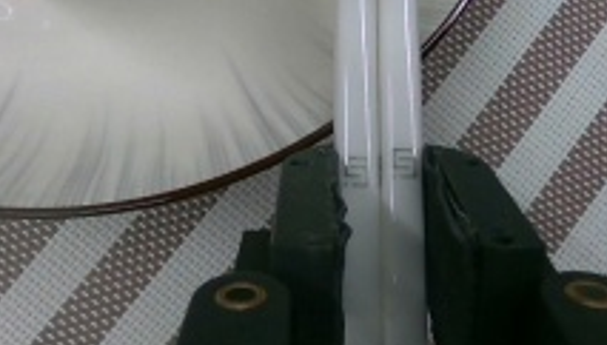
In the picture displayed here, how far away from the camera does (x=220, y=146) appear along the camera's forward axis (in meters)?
0.116

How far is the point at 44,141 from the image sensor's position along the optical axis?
122mm

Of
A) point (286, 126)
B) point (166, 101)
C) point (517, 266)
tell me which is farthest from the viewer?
point (166, 101)

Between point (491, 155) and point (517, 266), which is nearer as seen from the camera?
point (517, 266)

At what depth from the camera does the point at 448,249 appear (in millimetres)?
81

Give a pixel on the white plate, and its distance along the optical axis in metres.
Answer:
(75, 84), 0.129 metres

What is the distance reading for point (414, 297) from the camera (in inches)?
3.64

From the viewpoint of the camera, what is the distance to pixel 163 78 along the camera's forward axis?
0.130 meters

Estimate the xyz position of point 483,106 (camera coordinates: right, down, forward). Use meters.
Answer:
(0.042, -0.015, 0.143)

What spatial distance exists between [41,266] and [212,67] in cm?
5.6

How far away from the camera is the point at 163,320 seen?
135 millimetres

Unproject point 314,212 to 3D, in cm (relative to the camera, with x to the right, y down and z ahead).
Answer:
(0.2, 0.5, 8.0)

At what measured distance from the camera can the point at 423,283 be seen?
0.093 meters

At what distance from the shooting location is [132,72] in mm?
130

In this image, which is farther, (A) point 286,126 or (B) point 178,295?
(B) point 178,295

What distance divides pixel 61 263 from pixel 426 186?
0.083 metres

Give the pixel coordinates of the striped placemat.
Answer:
[602,58]

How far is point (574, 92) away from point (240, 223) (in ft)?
0.277

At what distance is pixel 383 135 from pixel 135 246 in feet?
0.224
